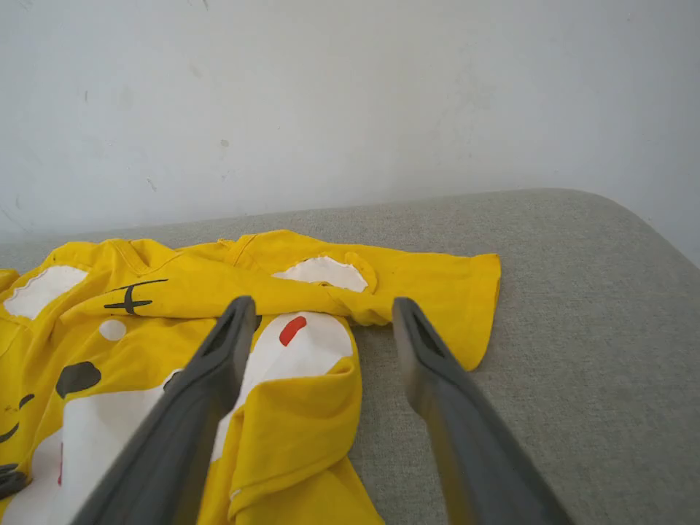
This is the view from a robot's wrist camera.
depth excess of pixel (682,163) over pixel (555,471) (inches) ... 11.9
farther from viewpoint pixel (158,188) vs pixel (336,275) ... pixel (158,188)
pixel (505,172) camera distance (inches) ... 19.1
